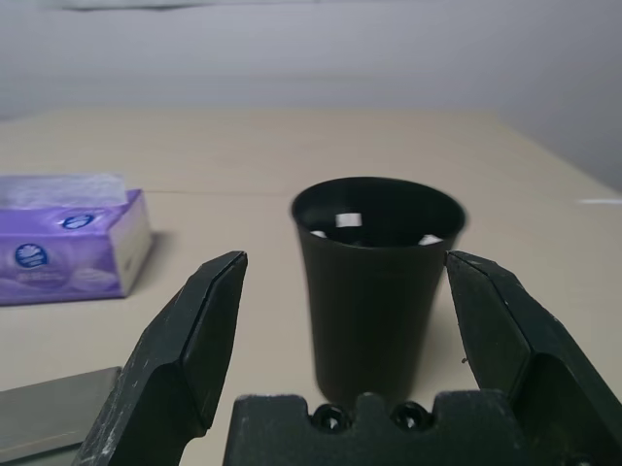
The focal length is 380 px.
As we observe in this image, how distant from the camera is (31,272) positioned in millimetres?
287

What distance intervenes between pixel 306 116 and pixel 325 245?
852mm

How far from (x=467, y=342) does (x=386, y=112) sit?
0.985 metres

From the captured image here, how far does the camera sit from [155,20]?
51.87 inches

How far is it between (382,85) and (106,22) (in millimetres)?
993

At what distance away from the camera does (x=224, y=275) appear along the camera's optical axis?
10.4 cm

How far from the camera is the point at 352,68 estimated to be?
129.6 centimetres

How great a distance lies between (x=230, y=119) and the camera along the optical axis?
3.060ft

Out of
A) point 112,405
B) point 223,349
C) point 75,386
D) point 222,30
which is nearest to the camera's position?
point 112,405

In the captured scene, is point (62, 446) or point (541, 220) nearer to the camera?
point (62, 446)

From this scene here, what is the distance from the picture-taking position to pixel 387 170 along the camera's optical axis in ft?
1.917

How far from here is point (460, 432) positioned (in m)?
0.058

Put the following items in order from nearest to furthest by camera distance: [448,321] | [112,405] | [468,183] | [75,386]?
[112,405] < [75,386] < [448,321] < [468,183]

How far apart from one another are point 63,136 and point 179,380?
90.2 centimetres

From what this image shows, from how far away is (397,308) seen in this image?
170 mm

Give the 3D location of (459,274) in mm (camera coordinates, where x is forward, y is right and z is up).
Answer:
(114, 46, -13)

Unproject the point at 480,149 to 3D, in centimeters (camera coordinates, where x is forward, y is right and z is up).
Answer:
(69.5, 32.1, 14.9)

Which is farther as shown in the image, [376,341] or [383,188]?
[383,188]

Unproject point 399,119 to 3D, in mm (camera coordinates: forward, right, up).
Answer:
(924, 230, 268)

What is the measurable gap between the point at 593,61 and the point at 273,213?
1.294 metres

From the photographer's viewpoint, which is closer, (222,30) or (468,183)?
(468,183)

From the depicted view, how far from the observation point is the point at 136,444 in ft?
0.221

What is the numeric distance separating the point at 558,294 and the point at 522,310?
0.914ft
